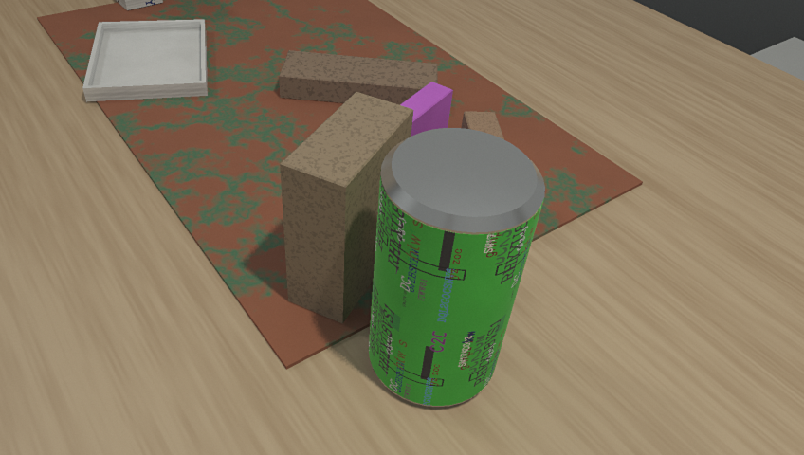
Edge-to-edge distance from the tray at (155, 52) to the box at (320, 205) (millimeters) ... 183 millimeters
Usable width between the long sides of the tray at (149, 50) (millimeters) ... 81 millimeters
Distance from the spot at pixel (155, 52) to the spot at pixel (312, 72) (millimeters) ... 144 millimeters
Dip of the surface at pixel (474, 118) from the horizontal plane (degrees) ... 0 deg
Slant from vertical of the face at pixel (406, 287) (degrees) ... 0 deg
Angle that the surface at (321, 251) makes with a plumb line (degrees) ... 0 deg
